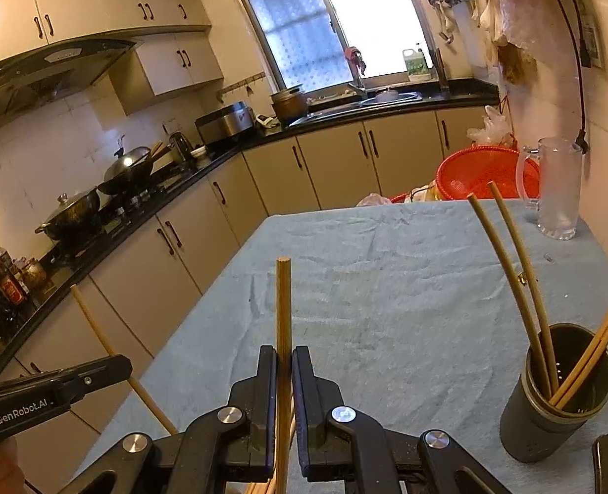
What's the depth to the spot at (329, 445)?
0.07 m
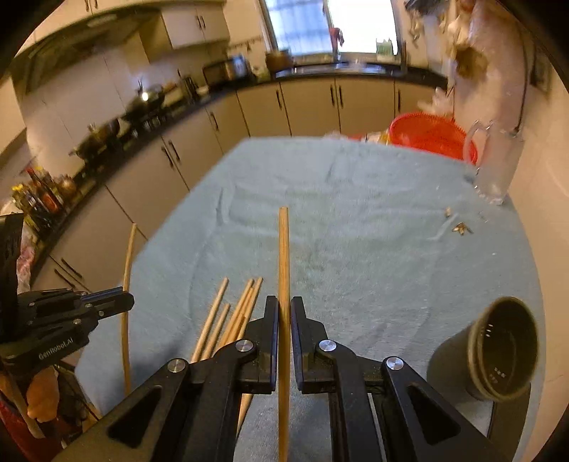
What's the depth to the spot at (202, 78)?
1.41 m
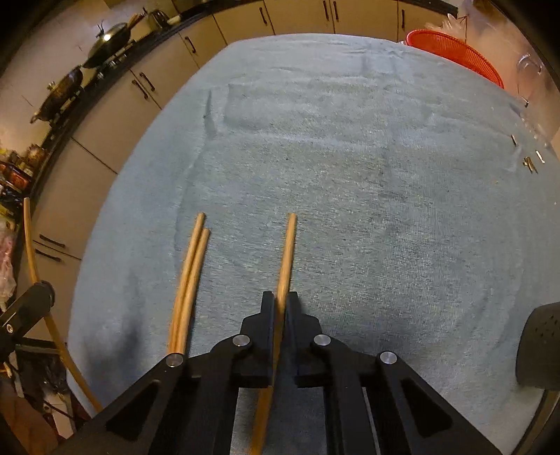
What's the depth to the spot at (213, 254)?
0.15 m
